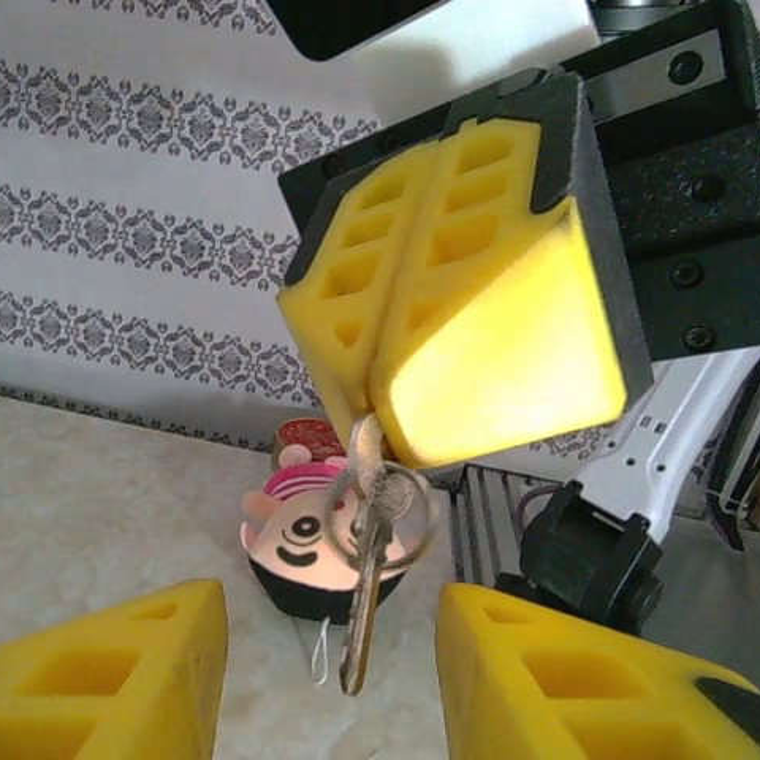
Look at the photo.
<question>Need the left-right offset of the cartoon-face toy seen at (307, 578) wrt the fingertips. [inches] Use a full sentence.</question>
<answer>The arm's lateral step to align the jaws with the cartoon-face toy seen at (307, 578) is 0.6 inches to the left.</answer>
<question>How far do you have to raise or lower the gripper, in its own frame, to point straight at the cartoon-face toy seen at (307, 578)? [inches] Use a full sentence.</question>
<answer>For the arm to point straight at the cartoon-face toy seen at (307, 578), its up/down shift in gripper coordinates is 9.8 inches down.</answer>
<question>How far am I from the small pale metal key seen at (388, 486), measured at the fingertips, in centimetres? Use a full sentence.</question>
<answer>The gap from the gripper tips to the small pale metal key seen at (388, 486) is around 2.3 centimetres.</answer>
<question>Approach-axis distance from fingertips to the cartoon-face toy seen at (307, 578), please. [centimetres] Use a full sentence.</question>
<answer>Along the tool axis, the cartoon-face toy seen at (307, 578) sits beyond the tool tip by 27.2 centimetres.</answer>
